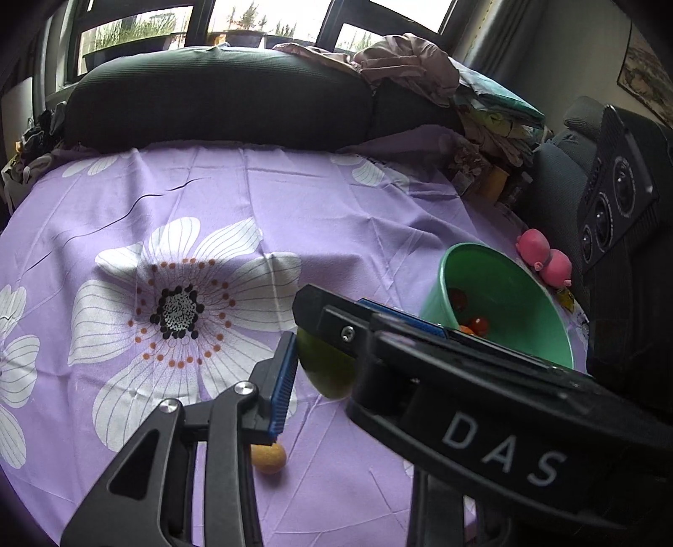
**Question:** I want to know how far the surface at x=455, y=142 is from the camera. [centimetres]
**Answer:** ~54 centimetres.

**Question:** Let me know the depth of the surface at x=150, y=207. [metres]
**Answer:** ~0.24 metres.

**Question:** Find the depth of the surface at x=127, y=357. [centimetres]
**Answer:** ~15 centimetres.

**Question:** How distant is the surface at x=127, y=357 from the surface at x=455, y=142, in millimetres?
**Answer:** ~735 millimetres.

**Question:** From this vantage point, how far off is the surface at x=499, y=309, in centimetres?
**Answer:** ~29 centimetres.

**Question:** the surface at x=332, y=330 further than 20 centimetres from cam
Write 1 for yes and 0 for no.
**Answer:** 0

